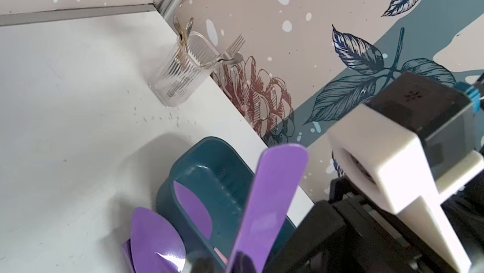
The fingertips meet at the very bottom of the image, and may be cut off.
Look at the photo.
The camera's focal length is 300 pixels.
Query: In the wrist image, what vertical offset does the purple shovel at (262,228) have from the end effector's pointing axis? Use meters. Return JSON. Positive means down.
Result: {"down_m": -0.013}
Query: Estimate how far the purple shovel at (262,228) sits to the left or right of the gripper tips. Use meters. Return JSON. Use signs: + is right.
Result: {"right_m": 0.012}
